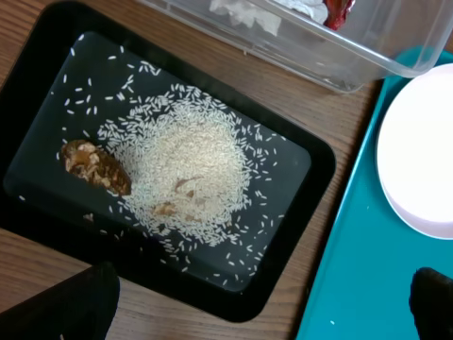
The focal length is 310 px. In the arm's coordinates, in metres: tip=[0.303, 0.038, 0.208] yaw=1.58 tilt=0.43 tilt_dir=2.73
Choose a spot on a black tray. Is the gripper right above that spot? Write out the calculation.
Black tray: at (12, 168)
Where the gripper would land: (226, 191)
Offset right in the picture ≈ -0.188 m
Offset up in the picture ≈ 0.024 m
Picture right, in the arm's axes = (cos(yaw), sin(yaw)) = (cos(1.58), sin(1.58)) = (-0.009, 1.000)
Picture up, in the arm's axes = (-sin(yaw), cos(yaw)) = (-1.000, -0.009)
Move = offset right · picture right + offset up · picture up = -0.188 · (-0.009, 1.000) + 0.024 · (-1.000, -0.009) = (-0.022, -0.188) m
New position = tip + move = (0.303, 0.038) + (-0.022, -0.188) = (0.281, -0.150) m
Distance to move = √((-0.022)² + (-0.188)²) = 0.189 m
Lined up (within 0.02 m)? 0.189 ≥ 0.02, so no
